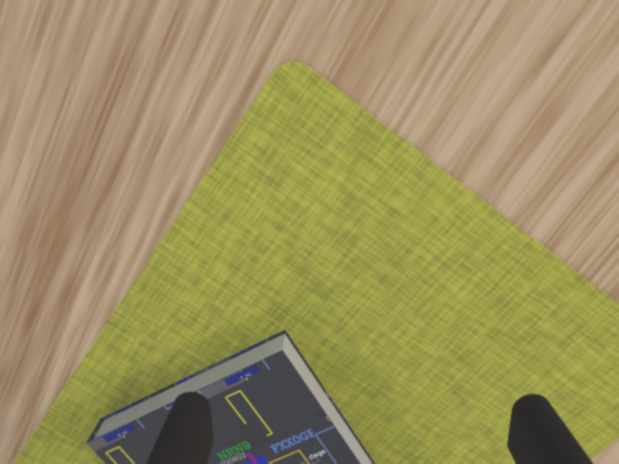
How far does the camera sit from the spot at 177,148? Answer in centimetres.
=> 26.0 centimetres
From the camera's point of view, is the spot at 472,275 more than 40 centimetres away? Reply YES or NO.
=> NO
Estimate the camera's range to the spot at 352,314. Answer in centimetres.
=> 29.4 centimetres
Say the depth of the spot at 221,271. Answer in centimetres.
=> 28.5 centimetres
